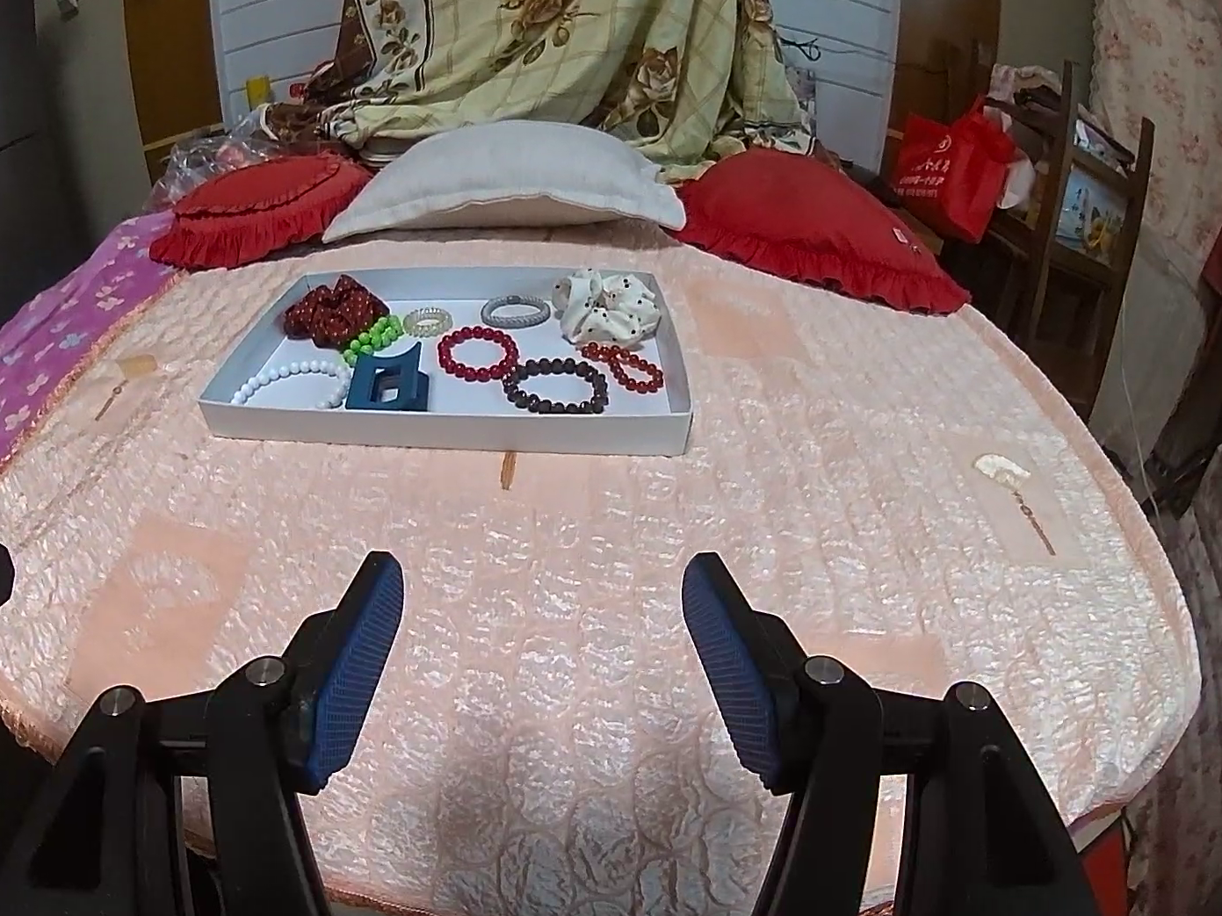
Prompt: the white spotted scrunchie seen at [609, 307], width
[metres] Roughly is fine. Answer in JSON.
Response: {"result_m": 0.09}

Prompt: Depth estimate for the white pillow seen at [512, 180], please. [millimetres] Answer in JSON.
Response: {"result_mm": 564}

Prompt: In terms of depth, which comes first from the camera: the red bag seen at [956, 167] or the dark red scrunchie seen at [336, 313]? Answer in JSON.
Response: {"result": "dark red scrunchie"}

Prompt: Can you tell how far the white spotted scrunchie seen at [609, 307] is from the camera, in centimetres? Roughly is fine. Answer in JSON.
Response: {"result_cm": 44}

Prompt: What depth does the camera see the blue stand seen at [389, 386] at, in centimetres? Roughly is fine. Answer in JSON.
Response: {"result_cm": 37}

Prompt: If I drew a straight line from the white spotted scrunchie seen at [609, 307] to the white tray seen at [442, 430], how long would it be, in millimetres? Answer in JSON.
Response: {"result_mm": 186}

